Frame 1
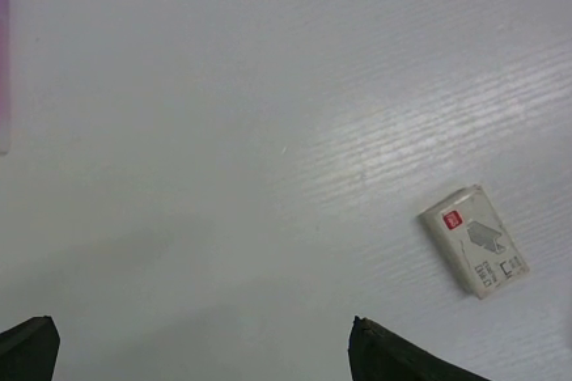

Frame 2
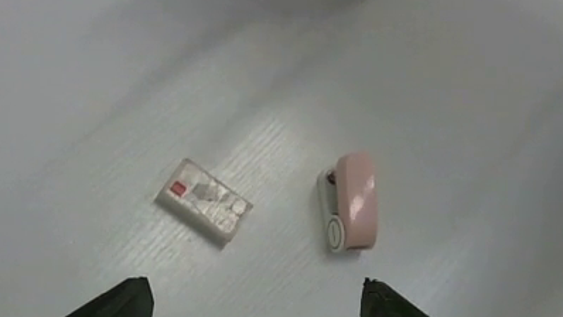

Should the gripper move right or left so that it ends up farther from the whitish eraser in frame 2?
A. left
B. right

B

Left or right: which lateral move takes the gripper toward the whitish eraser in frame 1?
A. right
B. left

A

